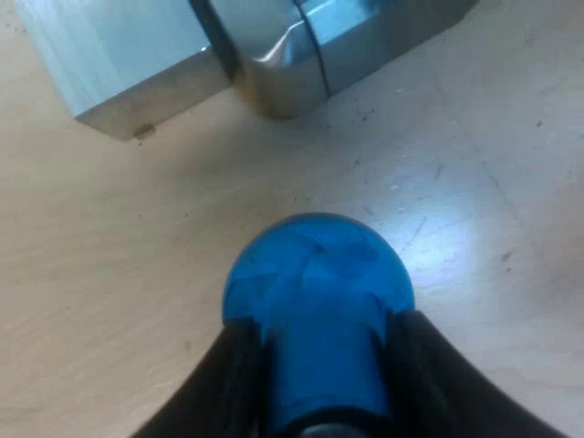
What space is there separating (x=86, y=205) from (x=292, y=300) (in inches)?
5.92

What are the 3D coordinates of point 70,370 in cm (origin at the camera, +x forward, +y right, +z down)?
(23.5, -9.6, 5.8)

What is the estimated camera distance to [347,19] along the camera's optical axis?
0.178m

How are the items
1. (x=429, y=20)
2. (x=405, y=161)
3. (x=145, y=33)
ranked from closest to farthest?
1. (x=145, y=33)
2. (x=429, y=20)
3. (x=405, y=161)

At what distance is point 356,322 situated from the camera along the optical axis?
0.106 meters

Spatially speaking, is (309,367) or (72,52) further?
(72,52)

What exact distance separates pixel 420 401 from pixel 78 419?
0.646 ft

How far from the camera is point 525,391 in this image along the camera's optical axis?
9.21 inches

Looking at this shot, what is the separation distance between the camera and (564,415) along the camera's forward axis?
0.768 ft

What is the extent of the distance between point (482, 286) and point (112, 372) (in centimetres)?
16.0

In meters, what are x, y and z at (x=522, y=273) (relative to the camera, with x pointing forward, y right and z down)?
(0.233, 0.093, 0.017)

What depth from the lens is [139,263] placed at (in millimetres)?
234

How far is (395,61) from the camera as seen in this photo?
0.761ft

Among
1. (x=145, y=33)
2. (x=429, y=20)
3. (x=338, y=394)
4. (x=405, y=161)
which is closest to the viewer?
(x=338, y=394)

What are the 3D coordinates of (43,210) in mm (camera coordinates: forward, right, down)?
(234, -108, -10)

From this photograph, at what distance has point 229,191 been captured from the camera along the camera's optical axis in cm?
23.4

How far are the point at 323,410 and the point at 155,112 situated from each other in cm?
16.3

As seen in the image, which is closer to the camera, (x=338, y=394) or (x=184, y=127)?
(x=338, y=394)

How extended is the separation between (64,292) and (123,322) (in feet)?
0.092

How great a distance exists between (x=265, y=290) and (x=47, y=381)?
0.512 ft

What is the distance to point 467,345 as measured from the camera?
23.4 cm

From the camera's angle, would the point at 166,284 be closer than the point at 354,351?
No

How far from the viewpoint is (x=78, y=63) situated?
182 mm
